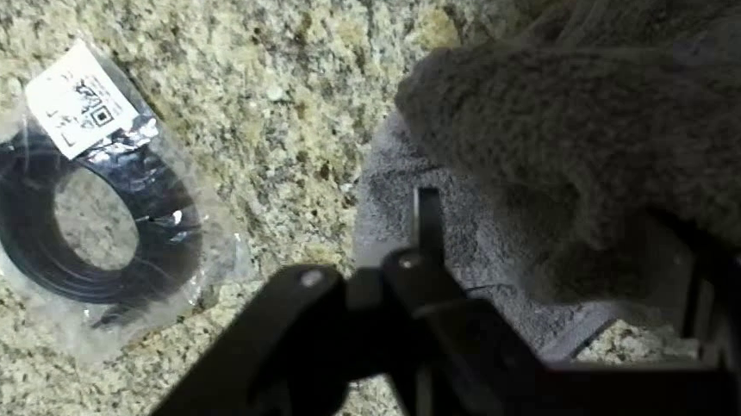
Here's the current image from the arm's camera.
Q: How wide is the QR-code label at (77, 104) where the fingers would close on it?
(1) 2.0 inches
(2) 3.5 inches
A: 1
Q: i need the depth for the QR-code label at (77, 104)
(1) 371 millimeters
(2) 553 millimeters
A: 1
